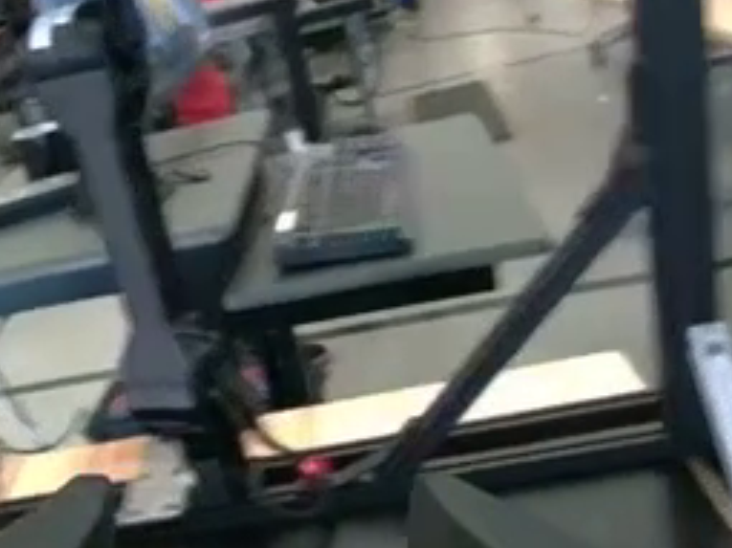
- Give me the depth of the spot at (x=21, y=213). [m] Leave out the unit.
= 1.21
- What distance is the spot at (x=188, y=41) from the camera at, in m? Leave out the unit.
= 1.40
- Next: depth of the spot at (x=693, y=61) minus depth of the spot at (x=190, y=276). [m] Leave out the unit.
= -0.37
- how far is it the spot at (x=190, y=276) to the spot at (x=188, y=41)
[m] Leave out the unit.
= 0.53
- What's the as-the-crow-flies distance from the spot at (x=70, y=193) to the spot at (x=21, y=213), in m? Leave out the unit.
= 0.07
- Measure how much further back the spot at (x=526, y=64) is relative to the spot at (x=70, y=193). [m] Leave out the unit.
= 4.26
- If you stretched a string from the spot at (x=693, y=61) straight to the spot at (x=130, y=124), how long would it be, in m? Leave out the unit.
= 0.36
